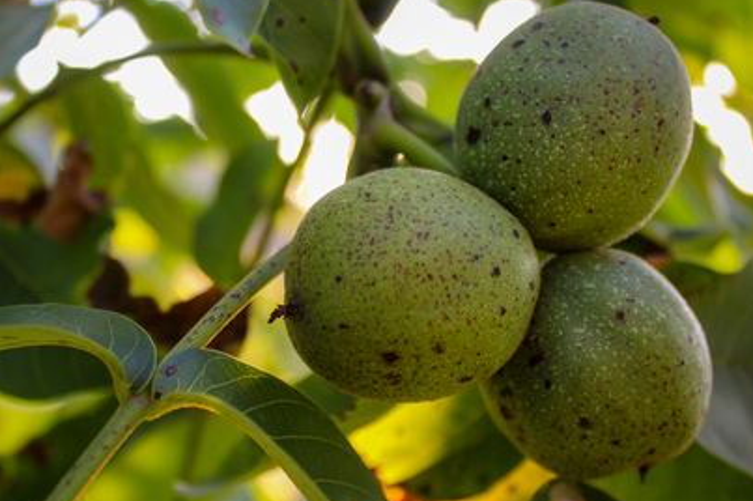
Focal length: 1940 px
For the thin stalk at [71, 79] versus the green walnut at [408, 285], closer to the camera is the green walnut.
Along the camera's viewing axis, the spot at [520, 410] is thirty-eight centimetres out.
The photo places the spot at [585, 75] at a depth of thirty-eight centimetres.
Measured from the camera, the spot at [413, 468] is forty-four centimetres away.
